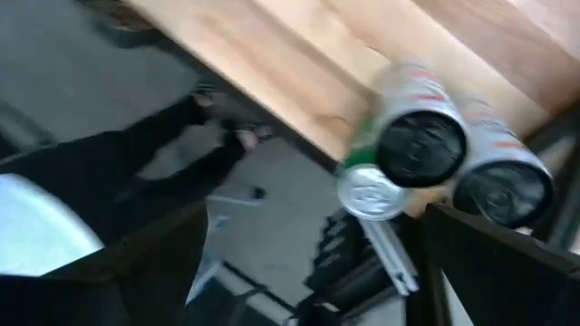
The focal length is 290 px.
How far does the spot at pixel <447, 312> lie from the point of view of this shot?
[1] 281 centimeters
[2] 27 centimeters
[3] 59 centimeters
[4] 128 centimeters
2
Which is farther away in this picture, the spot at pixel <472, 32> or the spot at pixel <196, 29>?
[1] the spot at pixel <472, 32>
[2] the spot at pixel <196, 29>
2
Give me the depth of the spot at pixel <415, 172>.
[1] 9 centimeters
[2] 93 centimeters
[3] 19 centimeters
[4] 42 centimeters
3
